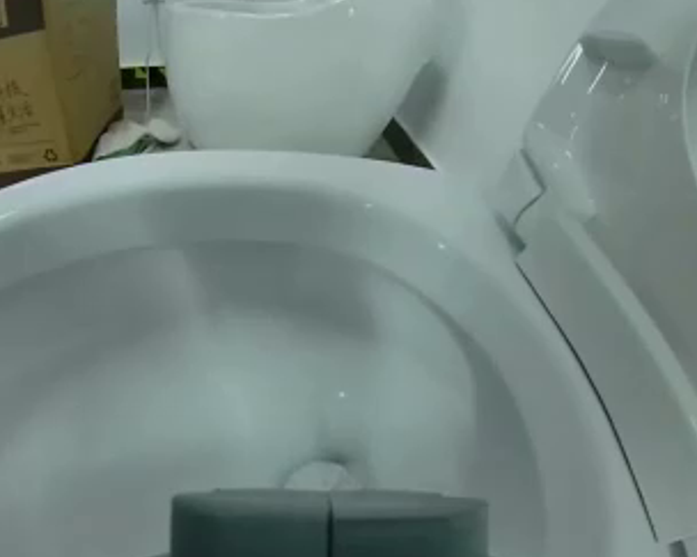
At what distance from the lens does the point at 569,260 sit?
0.593 feet

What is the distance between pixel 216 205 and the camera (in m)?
0.195

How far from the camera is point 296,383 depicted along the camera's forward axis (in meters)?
0.259

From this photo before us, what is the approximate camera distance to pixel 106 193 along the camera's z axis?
16.5 centimetres

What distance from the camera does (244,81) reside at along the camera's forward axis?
2.536 feet

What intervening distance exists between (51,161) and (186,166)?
853 mm

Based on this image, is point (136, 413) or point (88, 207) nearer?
point (88, 207)

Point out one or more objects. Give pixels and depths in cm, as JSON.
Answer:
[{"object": "bowl", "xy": [150, 377], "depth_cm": 20.8}]

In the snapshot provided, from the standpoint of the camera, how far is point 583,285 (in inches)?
6.74

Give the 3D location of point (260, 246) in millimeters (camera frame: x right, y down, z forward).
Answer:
(-55, -21, 218)

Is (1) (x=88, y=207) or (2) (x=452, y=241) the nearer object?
(1) (x=88, y=207)

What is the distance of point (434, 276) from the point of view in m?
0.222

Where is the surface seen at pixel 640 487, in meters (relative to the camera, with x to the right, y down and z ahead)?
(0.144, 0.089, 0.117)

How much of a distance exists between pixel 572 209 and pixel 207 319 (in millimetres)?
240

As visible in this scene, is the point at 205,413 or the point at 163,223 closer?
the point at 163,223

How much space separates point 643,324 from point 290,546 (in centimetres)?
18.6

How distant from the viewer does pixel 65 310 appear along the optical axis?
0.168 meters

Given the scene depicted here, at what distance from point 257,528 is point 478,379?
19.3 cm
